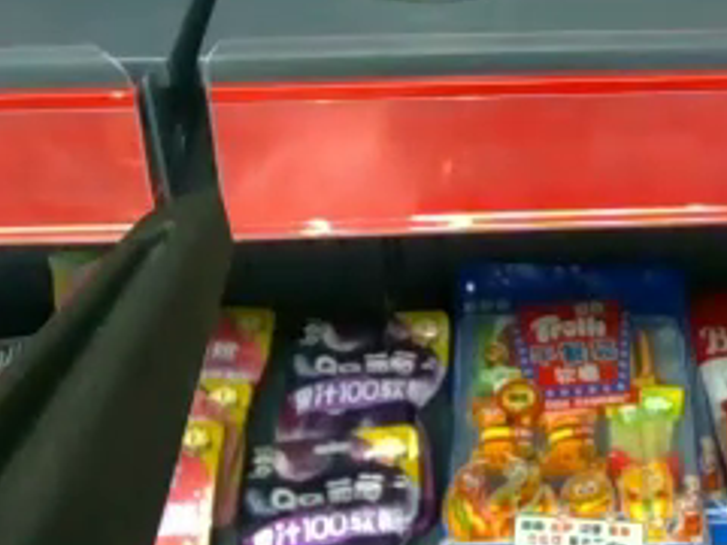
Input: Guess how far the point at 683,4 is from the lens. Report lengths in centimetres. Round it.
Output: 26 cm
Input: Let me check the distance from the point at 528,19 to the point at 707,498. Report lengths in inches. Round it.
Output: 16 in
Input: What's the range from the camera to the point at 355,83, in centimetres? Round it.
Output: 25 cm
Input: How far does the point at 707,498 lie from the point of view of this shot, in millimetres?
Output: 581 mm
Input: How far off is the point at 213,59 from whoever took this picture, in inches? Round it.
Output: 10 in
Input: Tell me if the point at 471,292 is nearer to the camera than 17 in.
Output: No
